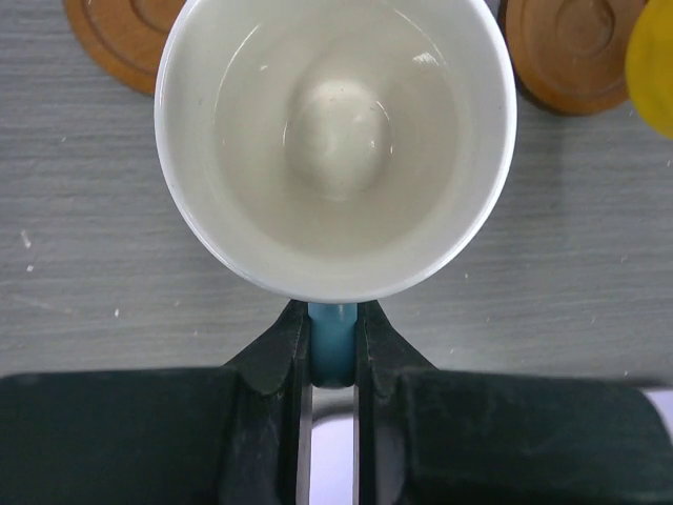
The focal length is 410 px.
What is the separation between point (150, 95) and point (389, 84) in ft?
0.579

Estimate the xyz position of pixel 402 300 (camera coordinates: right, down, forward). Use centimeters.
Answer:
(4.3, 3.0, 27.3)

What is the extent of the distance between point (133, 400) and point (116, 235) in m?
0.245

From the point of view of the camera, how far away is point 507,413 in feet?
0.105

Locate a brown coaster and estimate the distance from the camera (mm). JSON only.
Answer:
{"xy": [118, 40], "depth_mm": 225}

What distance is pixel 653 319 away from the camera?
297 mm

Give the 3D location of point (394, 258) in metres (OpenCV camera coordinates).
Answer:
(0.014, 0.001, 0.099)

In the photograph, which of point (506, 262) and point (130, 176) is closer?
point (130, 176)

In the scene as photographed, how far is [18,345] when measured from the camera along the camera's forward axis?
0.247 meters

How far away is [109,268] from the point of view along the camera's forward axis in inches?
9.78

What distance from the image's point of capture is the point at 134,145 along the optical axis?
0.792ft

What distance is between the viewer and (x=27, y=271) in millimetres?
243

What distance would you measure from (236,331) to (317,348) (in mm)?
165

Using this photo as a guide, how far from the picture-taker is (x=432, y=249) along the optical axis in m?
0.095

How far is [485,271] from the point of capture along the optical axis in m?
0.277

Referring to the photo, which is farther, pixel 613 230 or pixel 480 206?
pixel 613 230

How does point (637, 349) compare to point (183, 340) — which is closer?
point (183, 340)

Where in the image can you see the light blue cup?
(337, 137)

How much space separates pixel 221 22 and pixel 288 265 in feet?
0.186
